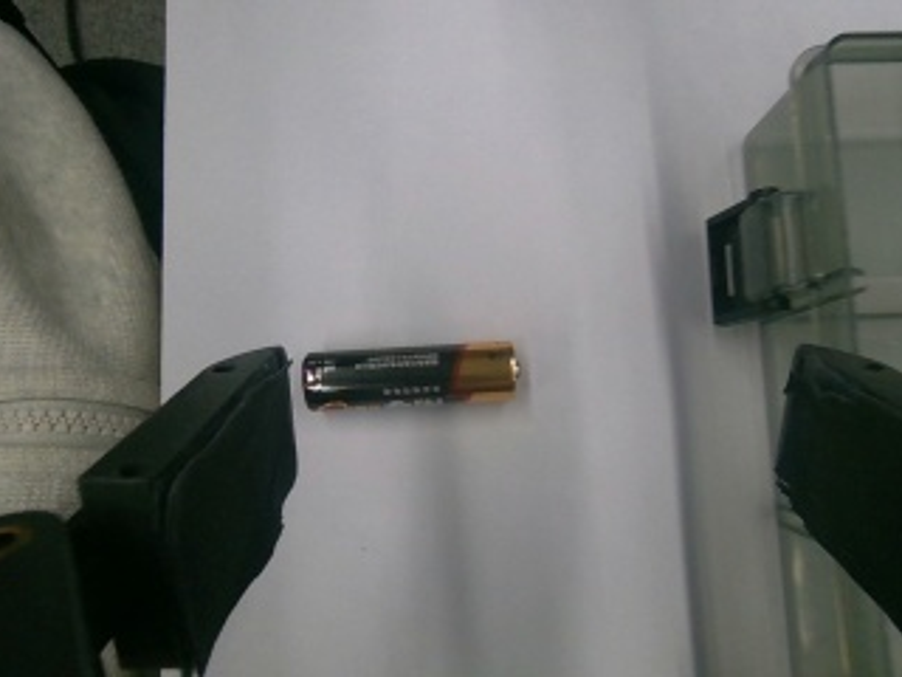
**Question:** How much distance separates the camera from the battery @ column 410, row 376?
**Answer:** Roughly 0.141 m from the viewpoint.

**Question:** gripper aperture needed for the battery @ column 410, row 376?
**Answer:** 0.012 m wide.

